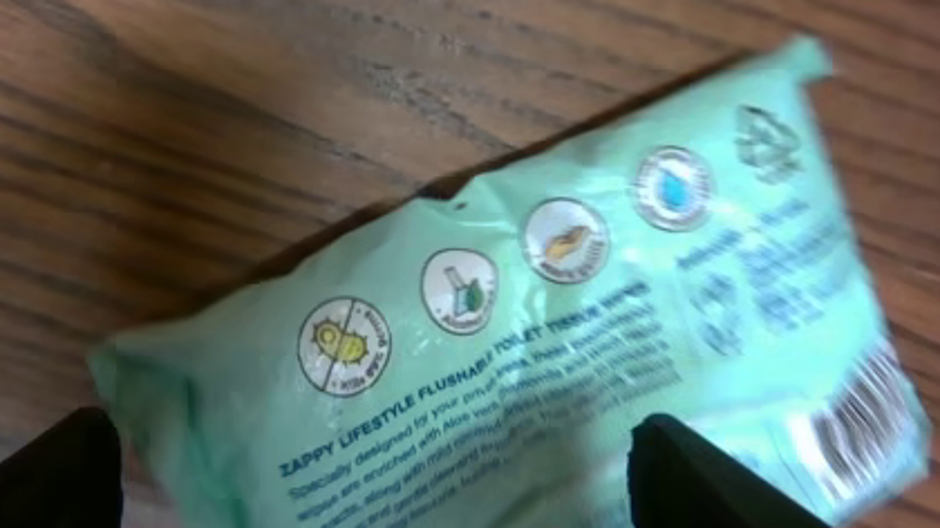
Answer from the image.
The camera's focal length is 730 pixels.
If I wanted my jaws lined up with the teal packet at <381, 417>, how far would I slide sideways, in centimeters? left: 0.2
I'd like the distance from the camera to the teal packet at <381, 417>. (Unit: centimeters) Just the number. 10.2
